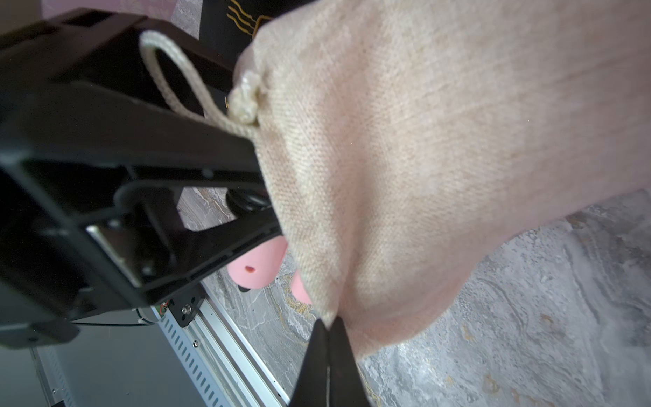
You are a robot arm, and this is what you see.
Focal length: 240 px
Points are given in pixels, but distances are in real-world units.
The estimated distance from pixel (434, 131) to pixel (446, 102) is 0.7 centimetres.
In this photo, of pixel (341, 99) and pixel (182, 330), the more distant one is pixel (182, 330).
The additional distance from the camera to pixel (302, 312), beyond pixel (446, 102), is 23.7 centimetres.
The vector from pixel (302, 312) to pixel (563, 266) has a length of 25.9 centimetres.
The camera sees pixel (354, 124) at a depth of 6.6 centimetres.
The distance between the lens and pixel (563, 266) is 19.6 centimetres.
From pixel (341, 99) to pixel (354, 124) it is 0.7 centimetres.
